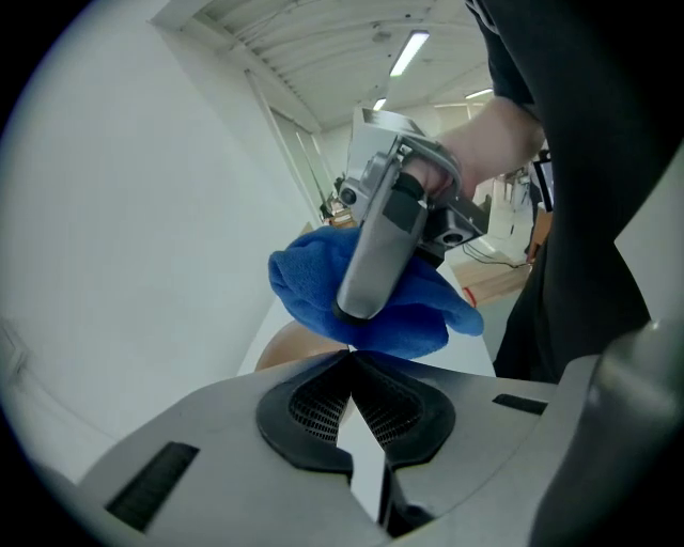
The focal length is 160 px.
The spot at (x=441, y=229) is how far from the camera?
5.4in
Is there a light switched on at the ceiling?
Yes, there are lit strip lights on the ceiling.
Depth to the cloth @ (x=310, y=285), please.
4.3in
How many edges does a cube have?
A cube has twelve edges.
Estimate the true distance between the cloth @ (x=310, y=285) and the spot at (x=338, y=150).
214.0in
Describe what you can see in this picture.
In a white room with strip lights, a person in dark clothing holds a grey gripper device by a bunched blue cloth above a white surface, with your own gripper's jaws in the foreground.
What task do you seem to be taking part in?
It looks like a blue cloth is being handled with two grippers, perhaps to wipe or fold something.
